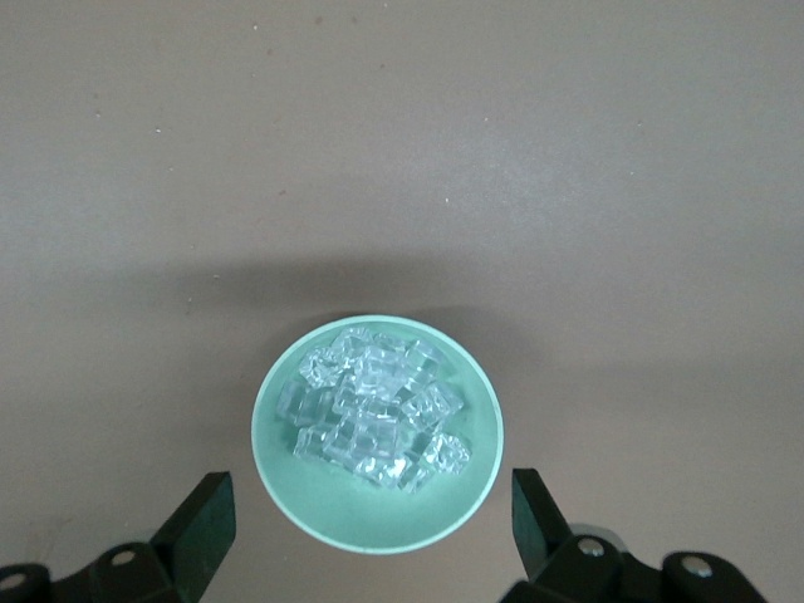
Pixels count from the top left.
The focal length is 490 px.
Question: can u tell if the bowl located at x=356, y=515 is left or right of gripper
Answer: left

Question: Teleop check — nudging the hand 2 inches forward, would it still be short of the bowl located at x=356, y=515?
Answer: yes

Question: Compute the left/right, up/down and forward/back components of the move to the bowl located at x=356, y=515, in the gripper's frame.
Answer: left 0.7 inches, then down 3.1 inches, then forward 4.5 inches

